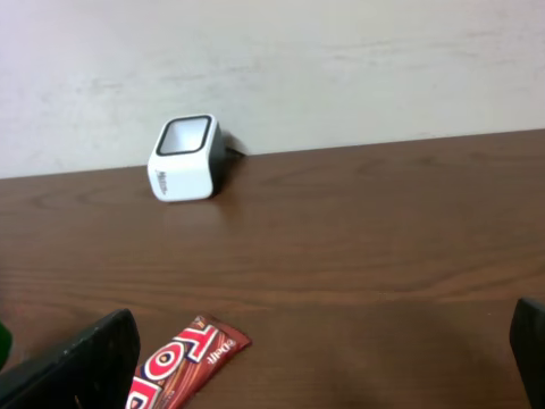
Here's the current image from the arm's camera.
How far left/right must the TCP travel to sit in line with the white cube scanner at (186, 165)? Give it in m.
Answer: left: 0.170
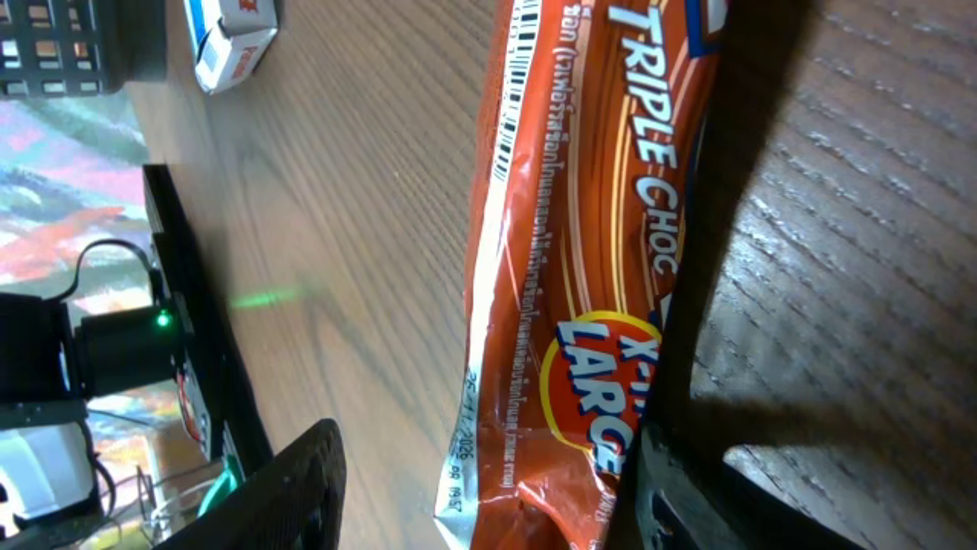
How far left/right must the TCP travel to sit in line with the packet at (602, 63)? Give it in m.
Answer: right: 0.016
